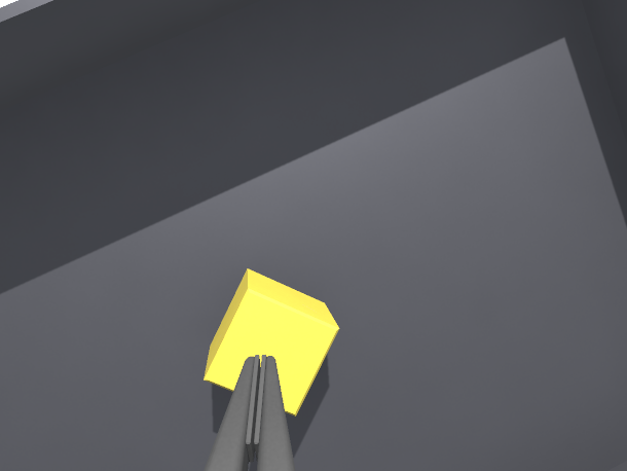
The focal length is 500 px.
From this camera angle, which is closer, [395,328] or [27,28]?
[27,28]

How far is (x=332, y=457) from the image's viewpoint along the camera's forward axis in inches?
6.95

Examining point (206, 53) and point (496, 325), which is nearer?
point (206, 53)

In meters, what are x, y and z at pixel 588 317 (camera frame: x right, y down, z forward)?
(0.101, 0.030, 0.183)

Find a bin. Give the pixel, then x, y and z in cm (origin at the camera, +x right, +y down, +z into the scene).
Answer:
(336, 193), at (0.8, -1.4, 16.4)

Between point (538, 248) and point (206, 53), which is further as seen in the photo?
point (538, 248)

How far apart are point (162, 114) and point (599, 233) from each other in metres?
0.156

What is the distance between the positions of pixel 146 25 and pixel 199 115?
0.102 ft

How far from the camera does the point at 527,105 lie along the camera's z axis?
6.65 inches

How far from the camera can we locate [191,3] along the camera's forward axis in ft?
0.426

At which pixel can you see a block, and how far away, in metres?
(272,332), 0.138 metres

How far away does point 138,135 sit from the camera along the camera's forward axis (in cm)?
15.3

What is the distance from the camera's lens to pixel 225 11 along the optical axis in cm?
14.9

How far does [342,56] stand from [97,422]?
0.143 m

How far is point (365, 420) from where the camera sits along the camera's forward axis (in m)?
0.176

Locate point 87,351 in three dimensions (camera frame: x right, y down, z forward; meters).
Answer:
(-0.072, 0.037, 0.160)

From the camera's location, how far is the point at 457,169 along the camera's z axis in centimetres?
16.9

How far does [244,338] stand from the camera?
137 millimetres

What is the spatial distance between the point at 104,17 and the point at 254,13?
0.052m
